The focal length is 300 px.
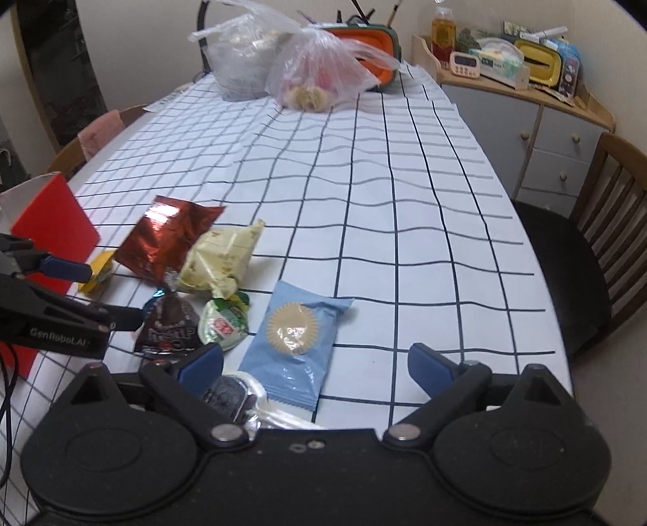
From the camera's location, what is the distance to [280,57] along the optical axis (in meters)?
0.450

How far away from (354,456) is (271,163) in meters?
0.354

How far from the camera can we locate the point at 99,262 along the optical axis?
238 mm

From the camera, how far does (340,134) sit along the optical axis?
0.402m

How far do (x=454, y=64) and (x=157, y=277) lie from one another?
0.766 metres

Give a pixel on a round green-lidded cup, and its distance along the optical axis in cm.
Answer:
(225, 325), 20.3 cm

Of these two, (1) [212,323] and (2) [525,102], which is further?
(2) [525,102]

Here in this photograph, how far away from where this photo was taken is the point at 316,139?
397 millimetres

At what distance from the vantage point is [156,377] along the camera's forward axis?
0.075 meters

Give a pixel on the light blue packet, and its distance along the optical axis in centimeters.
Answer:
(294,340), 19.0 centimeters

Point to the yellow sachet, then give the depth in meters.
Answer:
(99, 271), 0.230 meters

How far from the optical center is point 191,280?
20.7cm

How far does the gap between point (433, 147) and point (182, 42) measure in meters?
0.978

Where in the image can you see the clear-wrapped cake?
(230, 395)

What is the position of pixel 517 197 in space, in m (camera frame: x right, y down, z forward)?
(0.603, -0.236, 0.742)

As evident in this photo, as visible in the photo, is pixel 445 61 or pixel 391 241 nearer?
pixel 391 241

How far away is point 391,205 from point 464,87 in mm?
523

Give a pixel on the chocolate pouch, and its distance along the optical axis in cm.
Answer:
[170, 328], 19.2 cm

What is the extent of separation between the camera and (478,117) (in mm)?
588

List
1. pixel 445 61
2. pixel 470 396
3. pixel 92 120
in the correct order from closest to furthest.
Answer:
pixel 470 396, pixel 445 61, pixel 92 120

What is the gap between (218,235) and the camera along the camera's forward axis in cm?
21.8

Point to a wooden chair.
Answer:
(586,259)

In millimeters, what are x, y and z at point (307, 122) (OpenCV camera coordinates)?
(-17, -244, 439)
